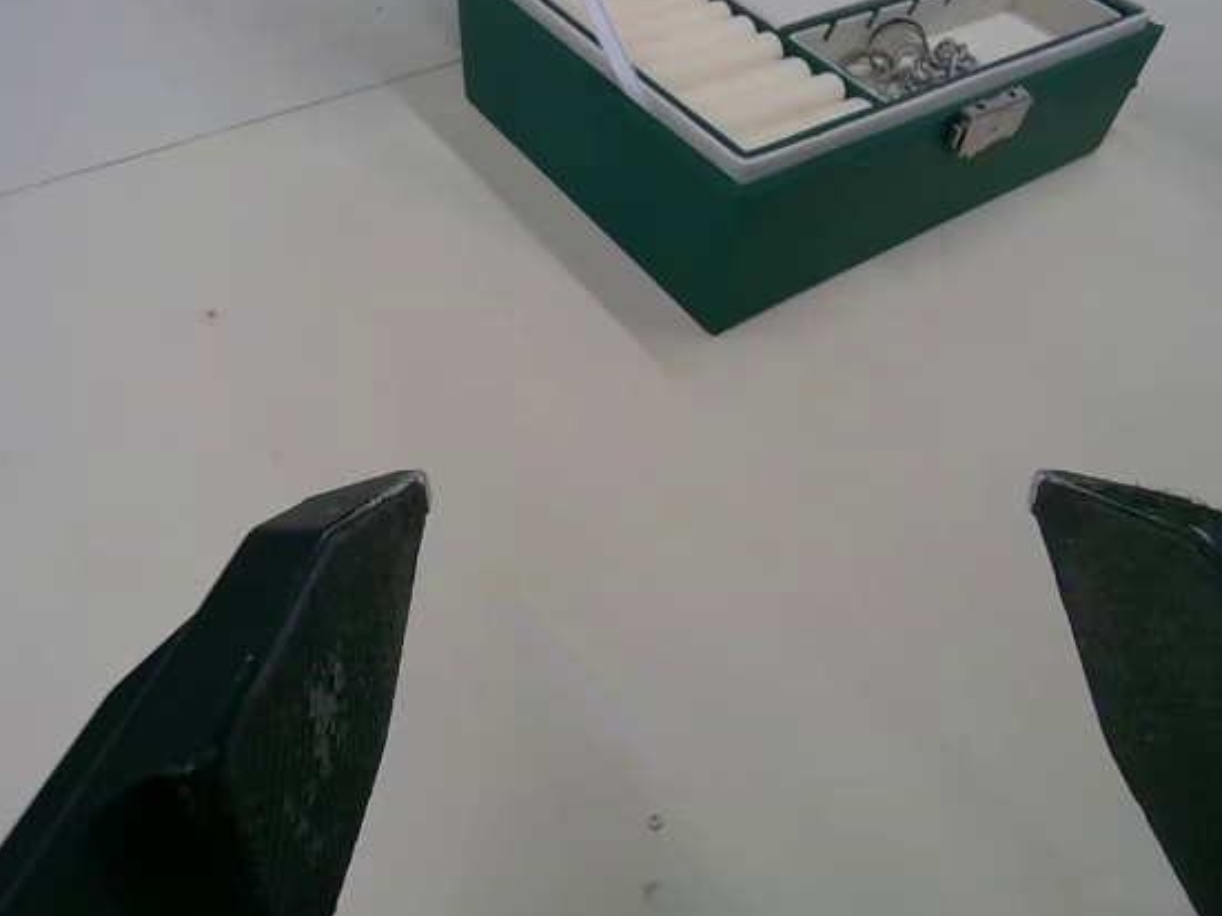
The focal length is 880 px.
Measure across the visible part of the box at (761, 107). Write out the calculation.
Physical size ~ 26.4 cm
Edge pixels: (477, 107), (1118, 107)
Apparent size = 1118 - 477 = 641 px
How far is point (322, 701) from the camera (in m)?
0.069
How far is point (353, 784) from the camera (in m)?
0.075
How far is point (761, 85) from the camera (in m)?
0.288
